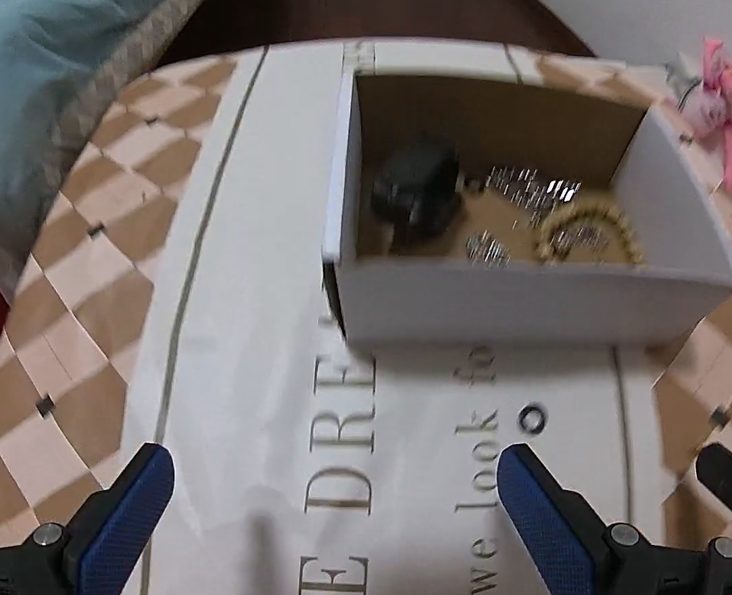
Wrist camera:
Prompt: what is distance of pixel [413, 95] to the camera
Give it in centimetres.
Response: ~20.2 cm

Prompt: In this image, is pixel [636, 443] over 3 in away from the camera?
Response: Yep

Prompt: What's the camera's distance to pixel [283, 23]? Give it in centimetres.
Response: ~130.6 cm

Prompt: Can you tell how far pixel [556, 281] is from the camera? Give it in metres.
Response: ~0.136 m

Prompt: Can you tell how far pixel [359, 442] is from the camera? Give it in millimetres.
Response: ~171 mm

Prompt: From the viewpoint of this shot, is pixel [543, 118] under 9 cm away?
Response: Nope

